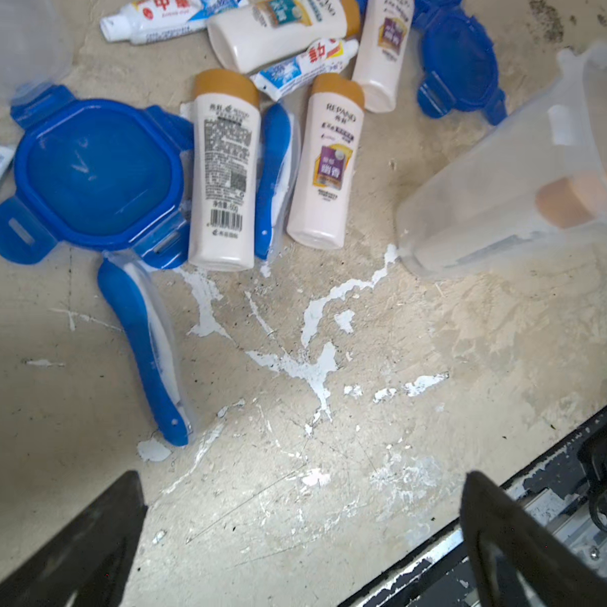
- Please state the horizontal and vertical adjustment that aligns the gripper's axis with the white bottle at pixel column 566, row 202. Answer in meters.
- The gripper should go 0.119m right and 0.056m up.
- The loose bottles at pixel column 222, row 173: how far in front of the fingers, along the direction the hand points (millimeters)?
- The loose bottles at pixel column 222, row 173 is 149mm ahead.
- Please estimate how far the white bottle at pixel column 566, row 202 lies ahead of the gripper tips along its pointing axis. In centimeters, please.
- 9.3cm.
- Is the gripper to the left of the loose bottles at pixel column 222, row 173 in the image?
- No
